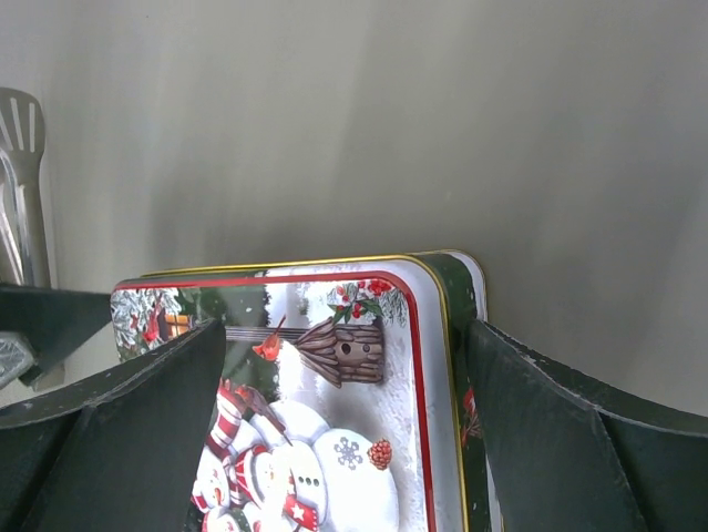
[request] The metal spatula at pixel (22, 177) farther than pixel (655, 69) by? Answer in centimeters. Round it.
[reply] 25 centimeters
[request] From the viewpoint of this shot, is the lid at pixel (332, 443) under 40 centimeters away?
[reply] yes
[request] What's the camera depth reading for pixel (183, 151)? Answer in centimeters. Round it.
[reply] 28 centimeters
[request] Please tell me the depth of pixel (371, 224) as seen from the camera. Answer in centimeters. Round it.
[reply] 20 centimeters
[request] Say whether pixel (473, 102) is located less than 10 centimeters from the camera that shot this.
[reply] no
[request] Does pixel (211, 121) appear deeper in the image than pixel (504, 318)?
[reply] yes
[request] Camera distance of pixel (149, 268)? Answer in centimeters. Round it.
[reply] 31 centimeters
